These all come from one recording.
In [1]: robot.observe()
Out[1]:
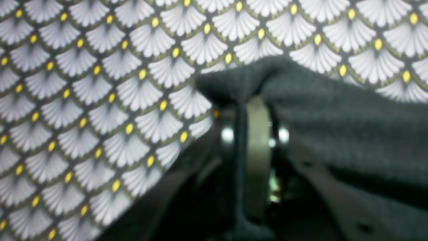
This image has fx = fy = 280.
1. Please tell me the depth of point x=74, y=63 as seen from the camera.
22.4 centimeters
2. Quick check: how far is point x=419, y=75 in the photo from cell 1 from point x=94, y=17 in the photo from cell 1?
23.3 centimeters
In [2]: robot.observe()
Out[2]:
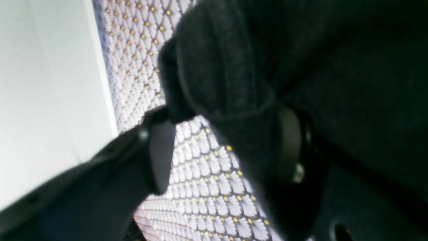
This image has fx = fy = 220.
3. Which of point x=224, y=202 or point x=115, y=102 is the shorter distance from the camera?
point x=224, y=202
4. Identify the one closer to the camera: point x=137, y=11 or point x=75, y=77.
point x=137, y=11
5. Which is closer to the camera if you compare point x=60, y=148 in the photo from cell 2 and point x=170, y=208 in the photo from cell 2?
point x=170, y=208 in the photo from cell 2
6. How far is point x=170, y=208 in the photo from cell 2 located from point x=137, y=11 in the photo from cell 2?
35.6 centimeters
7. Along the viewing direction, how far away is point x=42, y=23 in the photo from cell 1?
23.9 centimeters
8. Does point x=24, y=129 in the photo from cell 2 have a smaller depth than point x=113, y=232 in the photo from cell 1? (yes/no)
no
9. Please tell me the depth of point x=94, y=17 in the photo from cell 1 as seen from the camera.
22.8 centimeters
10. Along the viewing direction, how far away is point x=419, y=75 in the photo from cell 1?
15.8 centimeters
